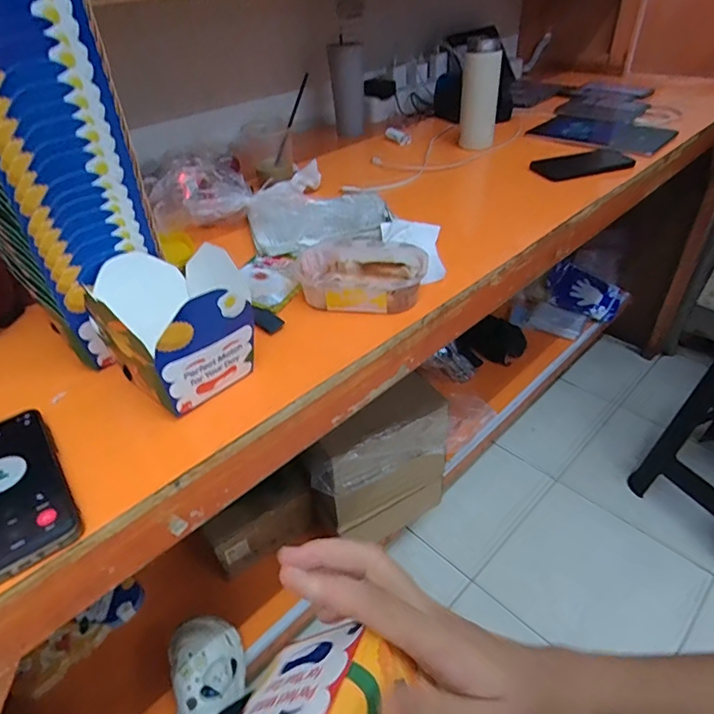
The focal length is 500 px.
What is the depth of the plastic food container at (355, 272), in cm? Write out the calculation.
Edges: (298, 266), (427, 271)
Actual size ≈ 15.3 cm
Size in the image = √((427 - 298)² + (271 - 266)²) = 129 px
Distance = focal length · actual size / size in the image = 500 · 15.3 / 129 = 59.3 cm
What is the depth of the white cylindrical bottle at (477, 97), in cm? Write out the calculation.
Edges: (483, 49), (475, 151)
Actual size ≈ 20.2 cm
Size in the image = √((483 - 475)² + (151 - 49)²) = 102 px
Distance = focal length · actual size / size in the image = 500 · 20.2 / 102 = 99.0 cm
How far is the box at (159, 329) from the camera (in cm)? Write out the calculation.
Edges: (116, 256), (207, 401)
Actual size ≈ 15.9 cm
Size in the image = √((207 - 116)² + (401 - 256)²) = 171 px
Distance = focal length · actual size / size in the image = 500 · 15.9 / 171 = 46.5 cm
